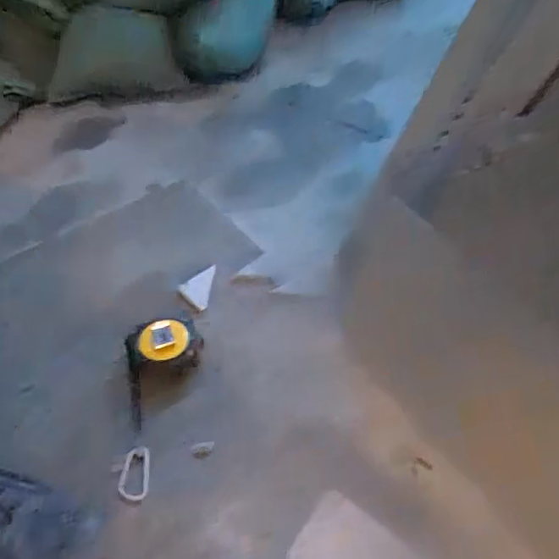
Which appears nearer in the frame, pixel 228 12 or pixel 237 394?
pixel 237 394

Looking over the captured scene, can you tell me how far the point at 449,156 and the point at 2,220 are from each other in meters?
0.654

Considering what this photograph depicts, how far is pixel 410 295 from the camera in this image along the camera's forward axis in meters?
0.576

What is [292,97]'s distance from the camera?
1.070m

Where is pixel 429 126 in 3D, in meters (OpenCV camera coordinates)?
(0.141, -0.144, 0.490)

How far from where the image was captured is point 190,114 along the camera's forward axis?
39.95 inches

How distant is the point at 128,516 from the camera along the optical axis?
50.5 cm

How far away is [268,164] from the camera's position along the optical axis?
35.77 inches

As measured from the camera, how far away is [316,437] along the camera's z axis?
56.8cm

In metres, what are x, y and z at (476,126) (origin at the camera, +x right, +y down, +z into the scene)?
(0.167, -0.130, 0.444)

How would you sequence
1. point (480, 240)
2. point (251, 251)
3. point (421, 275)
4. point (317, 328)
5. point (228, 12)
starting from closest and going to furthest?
point (480, 240) < point (421, 275) < point (317, 328) < point (251, 251) < point (228, 12)

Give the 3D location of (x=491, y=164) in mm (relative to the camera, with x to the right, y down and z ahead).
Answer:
(178, -96, 439)

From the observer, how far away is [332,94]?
1.076 m

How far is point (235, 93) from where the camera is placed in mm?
1062

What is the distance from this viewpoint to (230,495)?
52.6cm

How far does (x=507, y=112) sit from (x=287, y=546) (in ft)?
1.376

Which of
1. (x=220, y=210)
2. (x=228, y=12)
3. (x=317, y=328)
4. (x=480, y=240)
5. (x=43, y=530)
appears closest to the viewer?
(x=43, y=530)

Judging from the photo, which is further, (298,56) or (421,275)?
(298,56)

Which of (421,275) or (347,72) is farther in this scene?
(347,72)

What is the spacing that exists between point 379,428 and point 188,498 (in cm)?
21.1

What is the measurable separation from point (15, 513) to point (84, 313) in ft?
0.946

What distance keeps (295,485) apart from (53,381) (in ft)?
0.994

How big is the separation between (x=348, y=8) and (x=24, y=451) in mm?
1209
